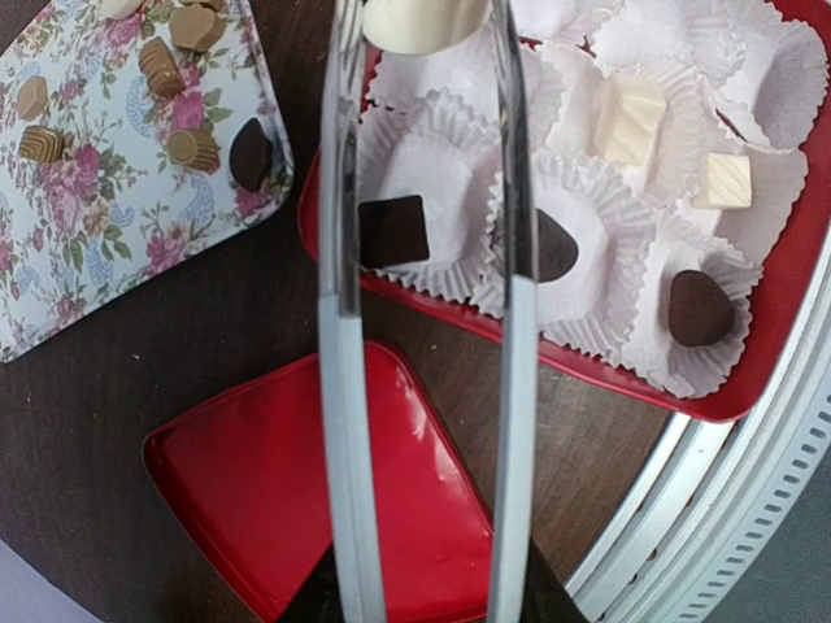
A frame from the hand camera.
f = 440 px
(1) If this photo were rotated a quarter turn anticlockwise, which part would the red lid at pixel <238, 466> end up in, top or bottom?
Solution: bottom
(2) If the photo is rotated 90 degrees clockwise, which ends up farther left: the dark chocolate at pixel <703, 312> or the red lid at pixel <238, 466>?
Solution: the red lid
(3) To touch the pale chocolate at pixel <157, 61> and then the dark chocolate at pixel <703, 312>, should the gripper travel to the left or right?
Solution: right
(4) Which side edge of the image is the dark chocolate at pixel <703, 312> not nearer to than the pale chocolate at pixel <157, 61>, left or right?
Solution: left
